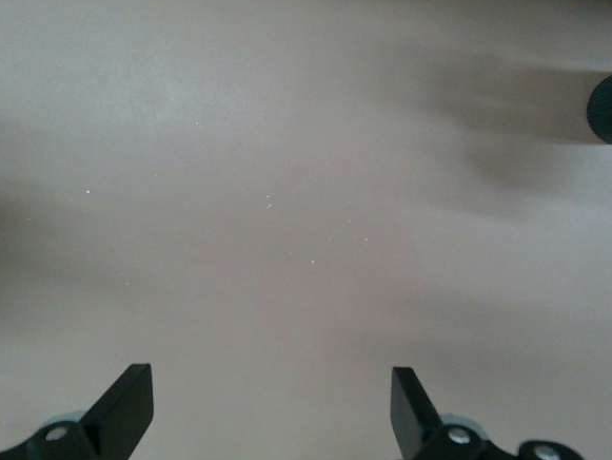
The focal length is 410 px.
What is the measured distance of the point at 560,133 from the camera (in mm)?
558

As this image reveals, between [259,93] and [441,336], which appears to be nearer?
[259,93]

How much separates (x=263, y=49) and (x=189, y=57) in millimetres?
105

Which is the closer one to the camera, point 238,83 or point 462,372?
point 238,83

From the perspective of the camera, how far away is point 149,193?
0.59m

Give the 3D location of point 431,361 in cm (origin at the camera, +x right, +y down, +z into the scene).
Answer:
(18.6, 19.5, 60.7)

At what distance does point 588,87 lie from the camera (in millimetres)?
549

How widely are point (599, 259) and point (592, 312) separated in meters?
0.08

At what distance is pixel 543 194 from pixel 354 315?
31.6 centimetres

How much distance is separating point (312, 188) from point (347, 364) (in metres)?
0.27

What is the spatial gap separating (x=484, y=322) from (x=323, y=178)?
31.4 cm

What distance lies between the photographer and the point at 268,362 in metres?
0.61

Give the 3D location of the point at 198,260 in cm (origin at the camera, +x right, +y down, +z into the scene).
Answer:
(-15.8, 4.4, 59.8)

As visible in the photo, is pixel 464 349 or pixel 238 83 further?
pixel 464 349

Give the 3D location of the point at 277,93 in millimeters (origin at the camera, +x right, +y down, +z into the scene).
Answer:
(-40, -189, 563)

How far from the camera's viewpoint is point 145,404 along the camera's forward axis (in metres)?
0.15

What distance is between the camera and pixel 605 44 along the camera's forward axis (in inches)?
21.29

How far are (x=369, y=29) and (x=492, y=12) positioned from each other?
0.17m

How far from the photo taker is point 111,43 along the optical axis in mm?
561

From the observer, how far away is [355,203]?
0.58 metres

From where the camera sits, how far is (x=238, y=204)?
585 mm
